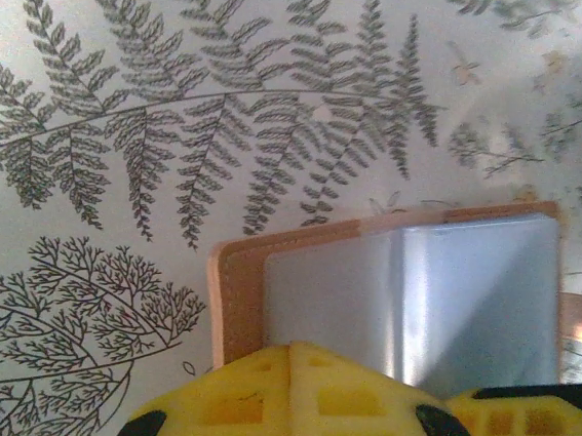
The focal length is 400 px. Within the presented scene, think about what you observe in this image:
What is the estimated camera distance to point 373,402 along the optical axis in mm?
69

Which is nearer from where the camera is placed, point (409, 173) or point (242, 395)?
point (242, 395)

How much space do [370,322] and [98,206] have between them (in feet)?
0.29

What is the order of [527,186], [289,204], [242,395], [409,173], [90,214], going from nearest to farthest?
1. [242,395]
2. [90,214]
3. [289,204]
4. [409,173]
5. [527,186]

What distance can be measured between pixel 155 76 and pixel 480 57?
132 mm

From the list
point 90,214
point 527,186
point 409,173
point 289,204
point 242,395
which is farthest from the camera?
point 527,186

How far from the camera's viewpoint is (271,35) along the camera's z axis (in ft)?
0.41

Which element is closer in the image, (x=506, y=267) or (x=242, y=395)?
(x=242, y=395)

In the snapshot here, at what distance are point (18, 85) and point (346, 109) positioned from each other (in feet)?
0.31

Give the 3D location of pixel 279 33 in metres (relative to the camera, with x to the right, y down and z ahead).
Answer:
(-0.004, -0.058, 0.125)

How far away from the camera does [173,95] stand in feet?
0.36

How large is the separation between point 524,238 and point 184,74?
135mm

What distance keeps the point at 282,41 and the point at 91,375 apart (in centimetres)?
11.1

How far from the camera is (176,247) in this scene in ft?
0.36

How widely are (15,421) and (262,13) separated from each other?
0.422ft

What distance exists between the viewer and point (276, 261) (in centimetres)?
11.5

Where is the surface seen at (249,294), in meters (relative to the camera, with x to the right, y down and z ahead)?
(-0.011, 0.021, 0.111)

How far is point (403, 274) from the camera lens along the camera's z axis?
0.456 ft

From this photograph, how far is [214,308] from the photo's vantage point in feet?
0.37

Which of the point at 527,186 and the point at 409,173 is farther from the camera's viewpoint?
the point at 527,186

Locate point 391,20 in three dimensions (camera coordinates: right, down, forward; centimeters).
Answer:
(3.6, -7.2, 14.4)

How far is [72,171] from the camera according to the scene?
99mm

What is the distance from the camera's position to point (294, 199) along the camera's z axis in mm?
127
